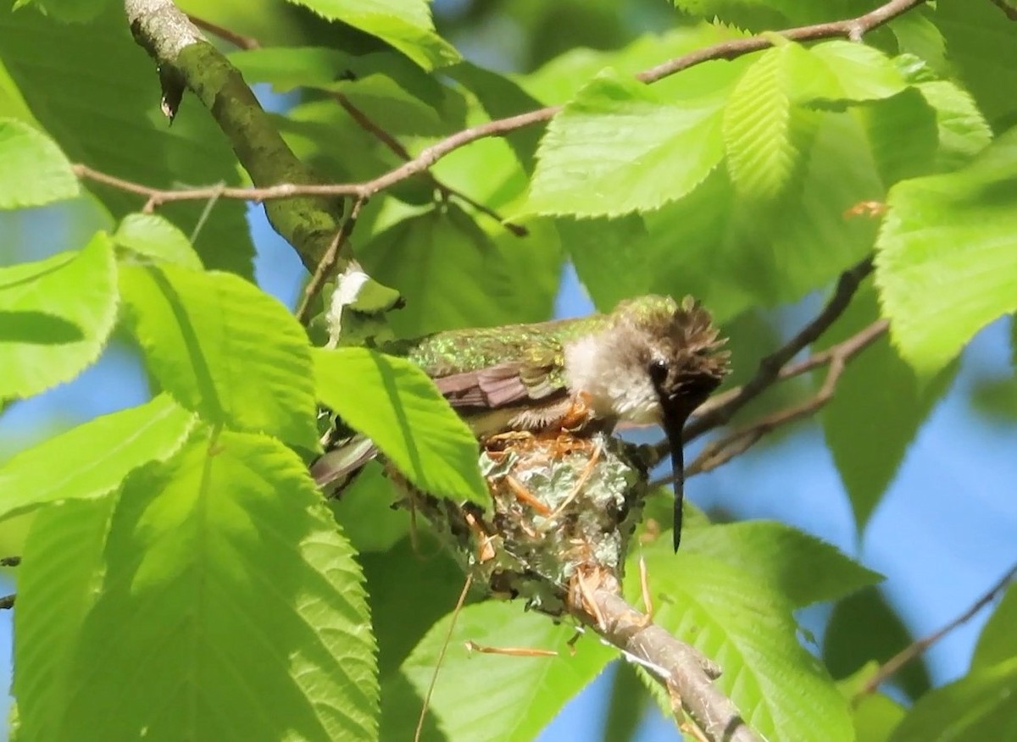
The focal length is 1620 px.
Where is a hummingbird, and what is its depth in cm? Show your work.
Position in the image: (570, 377)
Endpoints: (311, 466), (726, 356)
Apparent size = sqrt((726 - 311)**2 + (466 - 356)**2) = 429 px
True size ~ 5.6 cm
Depth = focal length * true size / apparent size = 1620 * 5.6 / 429 = 21.1 cm
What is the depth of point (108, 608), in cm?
15.0
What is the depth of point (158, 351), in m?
0.14
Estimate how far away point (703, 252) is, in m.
0.20
